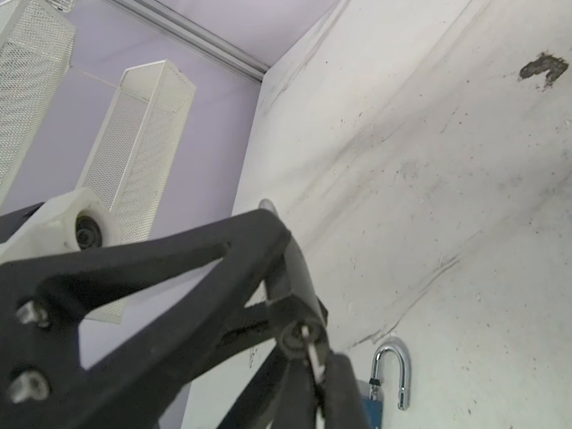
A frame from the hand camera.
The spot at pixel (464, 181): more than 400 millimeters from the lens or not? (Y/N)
N
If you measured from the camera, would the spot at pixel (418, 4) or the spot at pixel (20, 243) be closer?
the spot at pixel (20, 243)
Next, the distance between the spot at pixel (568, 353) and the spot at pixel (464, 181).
117 millimeters
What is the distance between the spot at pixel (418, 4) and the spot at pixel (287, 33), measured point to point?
363 millimeters
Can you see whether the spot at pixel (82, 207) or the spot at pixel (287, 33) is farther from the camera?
the spot at pixel (287, 33)
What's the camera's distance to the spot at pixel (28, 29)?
479 millimeters
